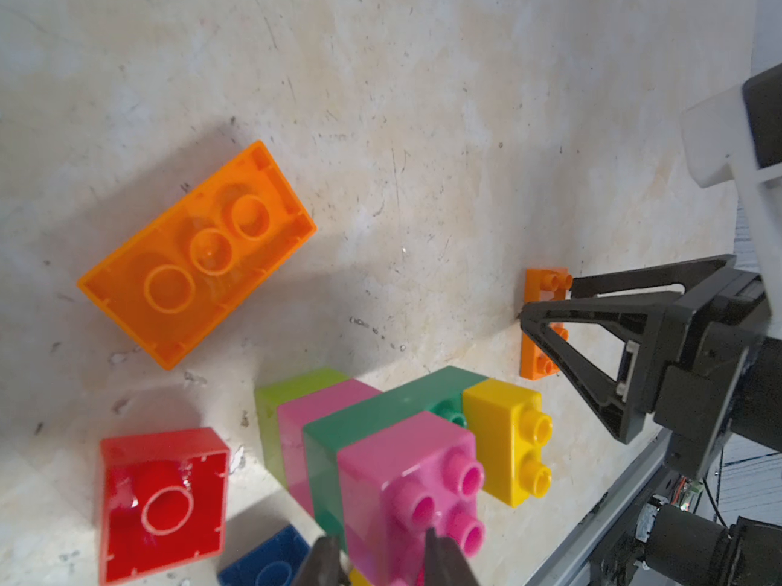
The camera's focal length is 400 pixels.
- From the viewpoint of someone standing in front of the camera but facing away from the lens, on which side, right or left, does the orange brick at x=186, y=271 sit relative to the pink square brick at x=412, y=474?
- left
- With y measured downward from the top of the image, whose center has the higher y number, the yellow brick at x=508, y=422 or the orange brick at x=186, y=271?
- the yellow brick
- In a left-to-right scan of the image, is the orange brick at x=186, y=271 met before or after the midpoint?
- before
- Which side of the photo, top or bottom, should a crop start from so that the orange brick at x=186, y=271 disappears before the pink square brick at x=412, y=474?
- top
